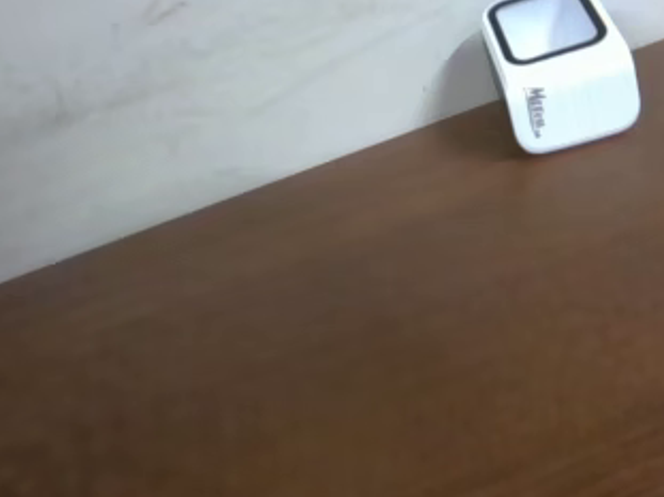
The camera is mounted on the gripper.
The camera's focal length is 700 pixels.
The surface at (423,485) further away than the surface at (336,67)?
No.
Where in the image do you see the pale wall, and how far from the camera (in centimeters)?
(73,3), 55.4 cm
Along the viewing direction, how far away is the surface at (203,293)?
Approximately 50.1 cm.
